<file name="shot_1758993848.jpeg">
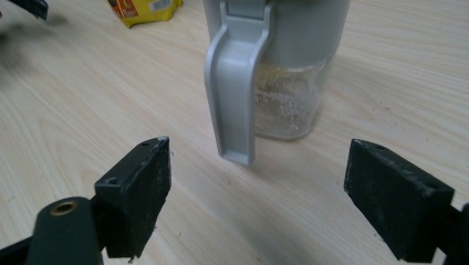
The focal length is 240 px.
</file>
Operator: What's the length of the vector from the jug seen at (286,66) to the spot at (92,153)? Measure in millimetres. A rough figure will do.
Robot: Around 161mm, point to point.
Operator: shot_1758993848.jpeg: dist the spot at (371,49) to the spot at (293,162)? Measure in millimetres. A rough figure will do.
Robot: Estimated: 152mm.
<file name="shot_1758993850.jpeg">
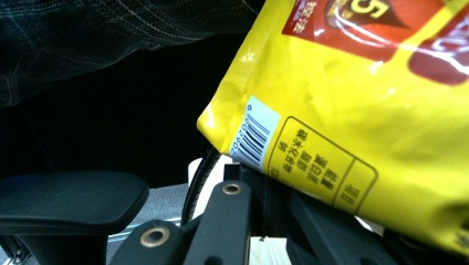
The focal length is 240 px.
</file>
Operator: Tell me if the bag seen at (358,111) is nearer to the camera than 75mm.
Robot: yes
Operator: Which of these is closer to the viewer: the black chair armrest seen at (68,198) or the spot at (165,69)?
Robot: It's the black chair armrest seen at (68,198).
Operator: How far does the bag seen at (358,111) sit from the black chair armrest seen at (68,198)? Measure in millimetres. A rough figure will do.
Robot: approx 313mm
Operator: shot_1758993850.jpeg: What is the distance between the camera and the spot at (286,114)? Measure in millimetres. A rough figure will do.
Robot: Estimated at 66mm.
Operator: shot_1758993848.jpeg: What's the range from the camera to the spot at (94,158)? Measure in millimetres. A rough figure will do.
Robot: Estimated at 185mm.
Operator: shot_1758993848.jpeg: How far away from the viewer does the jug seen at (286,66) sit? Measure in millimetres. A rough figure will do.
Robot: 125mm from the camera.
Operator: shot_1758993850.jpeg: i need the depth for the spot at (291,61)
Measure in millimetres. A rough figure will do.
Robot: Somewhere near 66mm.
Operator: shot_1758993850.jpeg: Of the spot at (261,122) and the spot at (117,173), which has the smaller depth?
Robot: I'd say the spot at (261,122).
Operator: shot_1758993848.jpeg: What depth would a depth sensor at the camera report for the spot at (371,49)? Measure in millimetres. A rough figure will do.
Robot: Close to 232mm.
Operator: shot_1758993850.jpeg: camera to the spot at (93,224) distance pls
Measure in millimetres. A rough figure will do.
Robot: I'd estimate 240mm.
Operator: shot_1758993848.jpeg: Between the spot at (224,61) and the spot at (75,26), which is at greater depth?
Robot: That would be the spot at (75,26).
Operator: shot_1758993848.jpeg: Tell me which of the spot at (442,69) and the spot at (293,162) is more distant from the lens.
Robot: That's the spot at (442,69).
